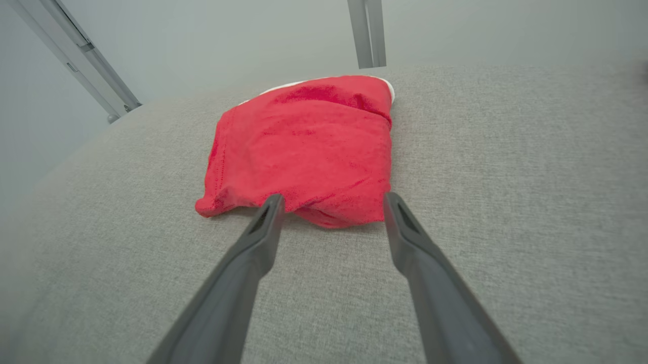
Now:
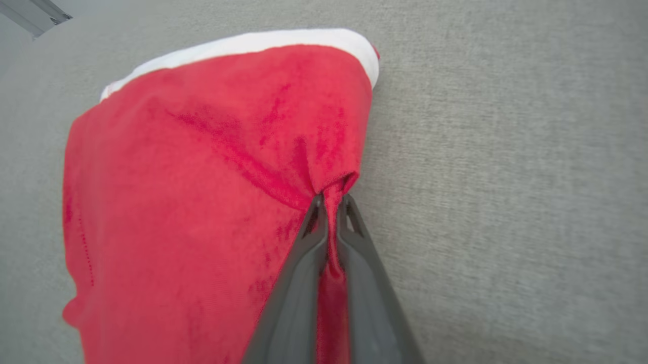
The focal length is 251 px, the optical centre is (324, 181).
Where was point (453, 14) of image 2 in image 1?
[479, 74]
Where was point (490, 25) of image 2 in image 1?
[501, 77]
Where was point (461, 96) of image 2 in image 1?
[497, 102]
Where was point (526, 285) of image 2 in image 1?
[565, 166]
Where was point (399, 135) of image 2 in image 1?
[468, 119]
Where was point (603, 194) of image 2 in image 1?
[589, 130]
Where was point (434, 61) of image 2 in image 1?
[476, 91]
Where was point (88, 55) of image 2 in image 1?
[217, 105]
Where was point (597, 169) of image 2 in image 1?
[581, 121]
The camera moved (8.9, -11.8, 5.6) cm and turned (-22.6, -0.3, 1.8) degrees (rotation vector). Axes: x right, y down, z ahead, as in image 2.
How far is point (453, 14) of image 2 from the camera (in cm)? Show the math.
Same point in image 1: (479, 74)
Lens distortion: small
Corrected for the turn = (479, 74) rotated by (22.6, 0.3, -1.8) degrees = (525, -84)
Parallax in y = -84 - 14 = -98 px
Pixels from centre = -84 - 181 = -265 px
Depth = (focal length * move down - pixels from centre * move ahead) / parallax = (251 * (-11.8) - (-265) * 5.6) / (-98) = (-2961.8 - (-1484)) / (-98) = -1477.8 / (-98) = 15.1 cm
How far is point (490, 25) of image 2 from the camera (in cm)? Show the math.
Same point in image 1: (501, 77)
Lens distortion: small
Corrected for the turn = (501, 77) rotated by (22.6, 0.3, -1.8) degrees = (553, -80)
Parallax in y = -80 - 25 = -105 px
Pixels from centre = -80 - 181 = -261 px
Depth = (focal length * move down - pixels from centre * move ahead) / parallax = (251 * (-11.8) - (-261) * 5.6) / (-105) = (-2961.8 - (-1461.6)) / (-105) = -1500.2 / (-105) = 14.3 cm
